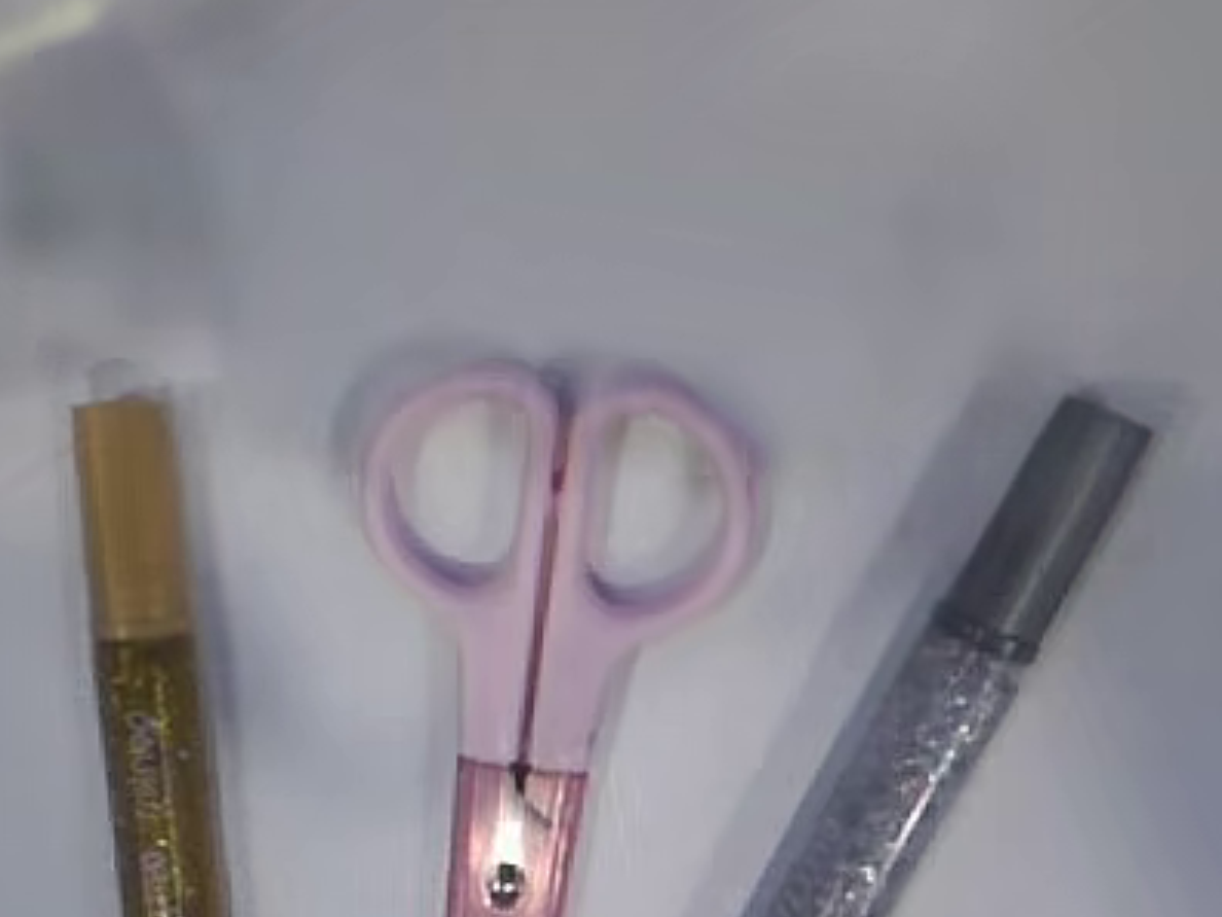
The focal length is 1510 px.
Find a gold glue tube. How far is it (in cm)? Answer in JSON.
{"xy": [158, 785], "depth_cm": 21.5}
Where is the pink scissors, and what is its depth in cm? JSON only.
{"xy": [550, 631], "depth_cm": 21.1}
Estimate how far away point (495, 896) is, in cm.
21.9
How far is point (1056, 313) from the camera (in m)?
0.195
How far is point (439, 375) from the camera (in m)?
0.208
